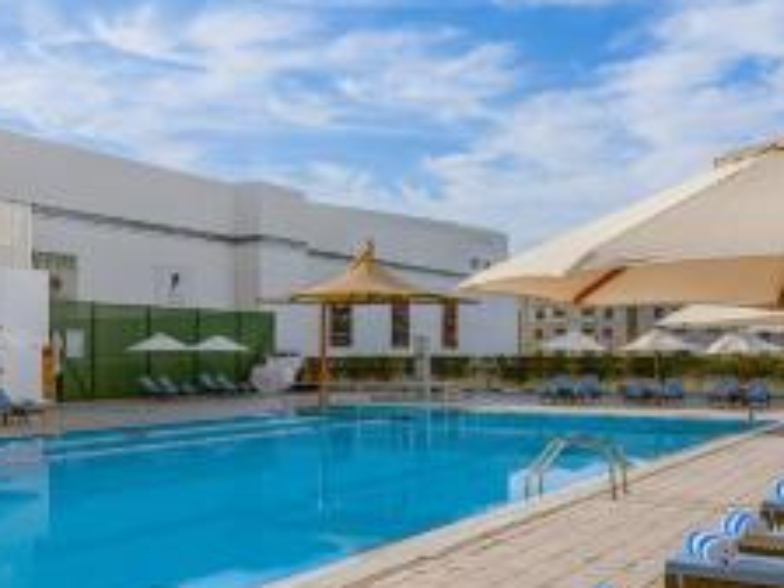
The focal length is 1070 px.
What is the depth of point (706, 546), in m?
5.719
